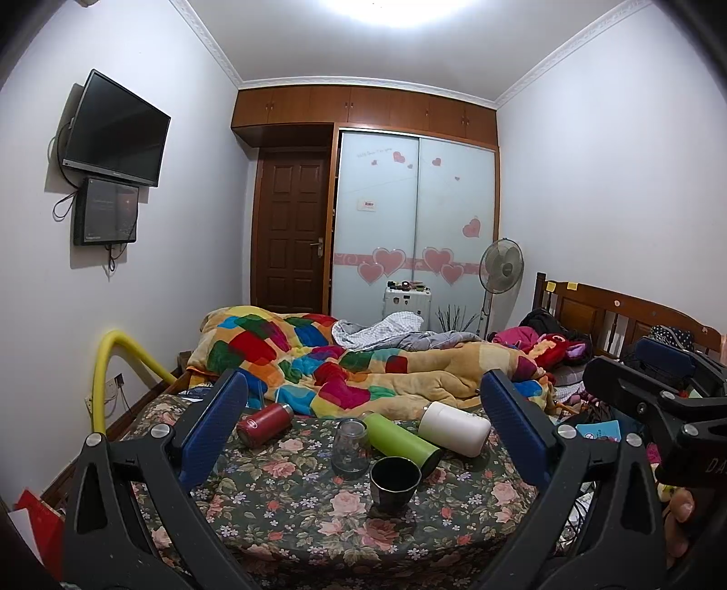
[request] how far is it the bed near 291,513 to the surface at 273,264
Say it as you would aloud. If it isn't there, say "not visible".
[reply] Two hundred eighty-two centimetres
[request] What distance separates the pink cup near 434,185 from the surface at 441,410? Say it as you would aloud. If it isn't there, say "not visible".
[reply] not visible
[request] How far is the red flask from me, looking through this camera? Say it as you would aloud. If it isn't there, say "not visible".
[reply] Forty-seven centimetres
[request] Where in the image can you see a white flask? If it isn't there, say "not visible".
[reply] 455,427
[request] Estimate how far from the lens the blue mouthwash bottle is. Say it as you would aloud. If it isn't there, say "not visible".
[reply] not visible
[request] What depth would a depth sensor at the camera report for the green bottle? Say it as you would aloud. If it isn't there, say "not visible".
[reply] Forty-four centimetres
